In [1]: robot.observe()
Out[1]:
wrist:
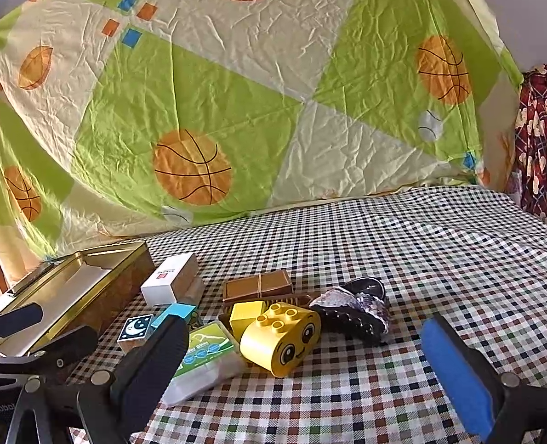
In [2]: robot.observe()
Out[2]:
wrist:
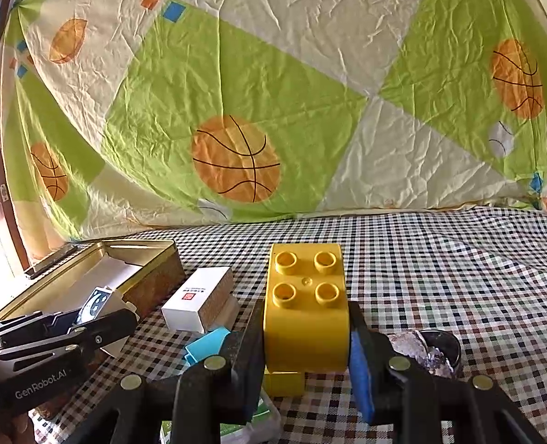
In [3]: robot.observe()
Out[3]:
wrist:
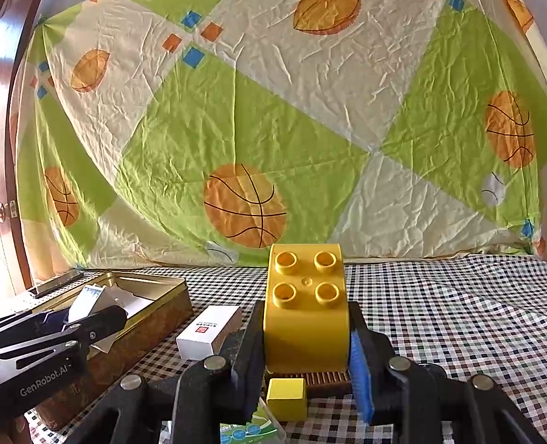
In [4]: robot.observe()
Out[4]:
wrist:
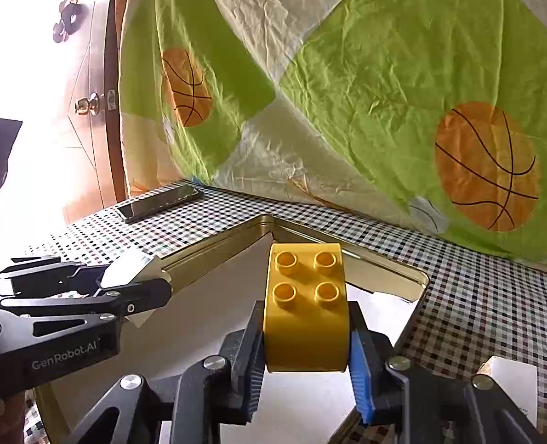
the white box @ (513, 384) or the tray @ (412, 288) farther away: the tray
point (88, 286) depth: 0.156 metres
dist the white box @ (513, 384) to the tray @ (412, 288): 0.129 metres
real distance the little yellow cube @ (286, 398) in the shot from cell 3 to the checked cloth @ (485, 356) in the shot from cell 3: 0.204 metres
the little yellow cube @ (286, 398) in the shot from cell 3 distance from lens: 0.180 metres
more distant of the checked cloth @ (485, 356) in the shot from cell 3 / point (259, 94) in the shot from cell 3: point (259, 94) in the shot from cell 3
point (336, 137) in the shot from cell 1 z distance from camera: 0.507 metres
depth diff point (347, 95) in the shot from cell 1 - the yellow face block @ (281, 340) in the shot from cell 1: 0.302 metres
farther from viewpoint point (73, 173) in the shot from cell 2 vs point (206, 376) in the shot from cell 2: point (73, 173) in the shot from cell 2
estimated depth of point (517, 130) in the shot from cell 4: 0.227 metres
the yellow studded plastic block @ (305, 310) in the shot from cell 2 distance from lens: 0.098 metres
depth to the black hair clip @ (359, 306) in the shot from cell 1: 0.206 metres
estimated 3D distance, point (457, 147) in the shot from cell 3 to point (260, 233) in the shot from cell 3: 0.402 metres
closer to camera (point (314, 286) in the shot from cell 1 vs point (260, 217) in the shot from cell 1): point (314, 286) in the shot from cell 1
